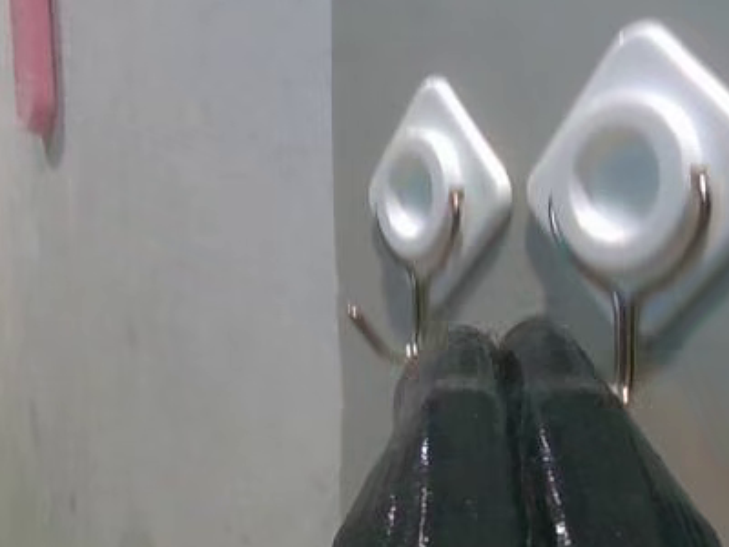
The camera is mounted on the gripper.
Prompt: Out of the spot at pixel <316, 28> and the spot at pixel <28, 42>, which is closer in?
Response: The spot at pixel <316, 28>

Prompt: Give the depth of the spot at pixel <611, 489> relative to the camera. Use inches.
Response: Approx. 2.4 inches

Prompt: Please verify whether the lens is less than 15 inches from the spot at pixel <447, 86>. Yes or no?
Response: Yes

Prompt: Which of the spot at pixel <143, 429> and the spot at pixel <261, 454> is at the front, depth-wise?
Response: The spot at pixel <261, 454>

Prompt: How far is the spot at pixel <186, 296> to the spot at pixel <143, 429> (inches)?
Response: Approx. 4.7 inches

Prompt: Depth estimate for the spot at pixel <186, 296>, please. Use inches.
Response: Approx. 13.7 inches

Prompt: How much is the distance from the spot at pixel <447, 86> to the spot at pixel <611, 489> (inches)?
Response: Approx. 4.8 inches

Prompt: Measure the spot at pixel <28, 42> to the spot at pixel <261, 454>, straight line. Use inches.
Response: Approx. 16.7 inches

